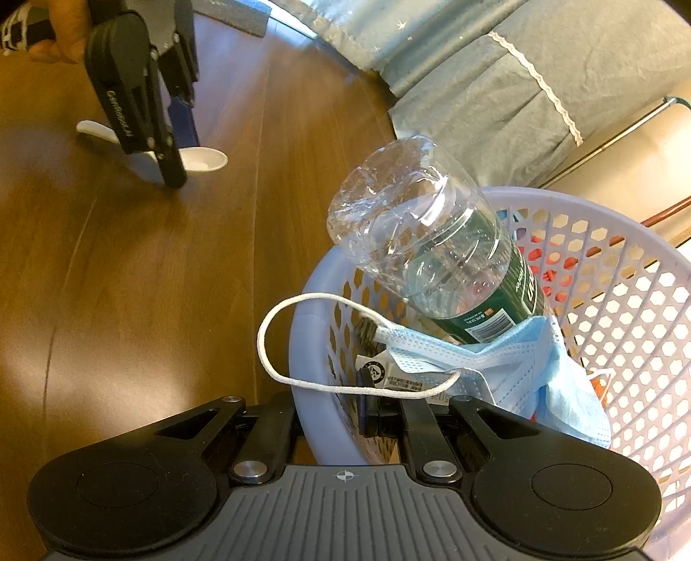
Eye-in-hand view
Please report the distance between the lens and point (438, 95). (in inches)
23.2 in
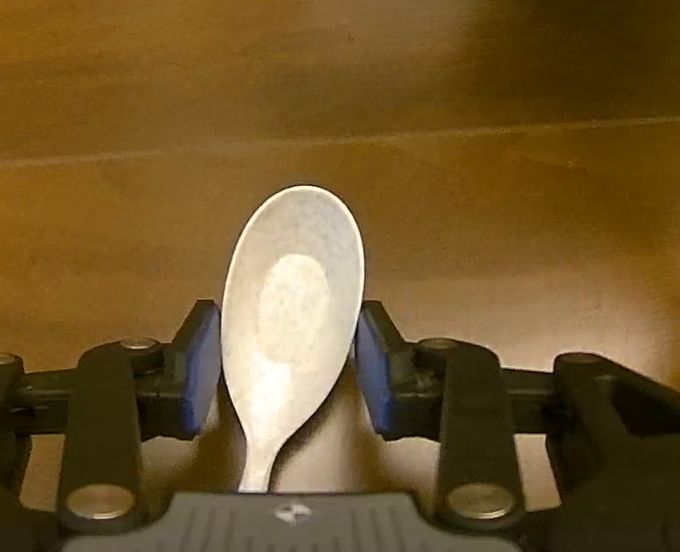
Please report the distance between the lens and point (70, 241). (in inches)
7.5 in
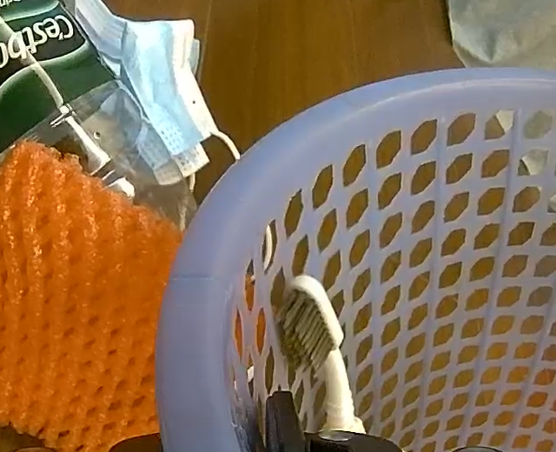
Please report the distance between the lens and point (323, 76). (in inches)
16.8 in
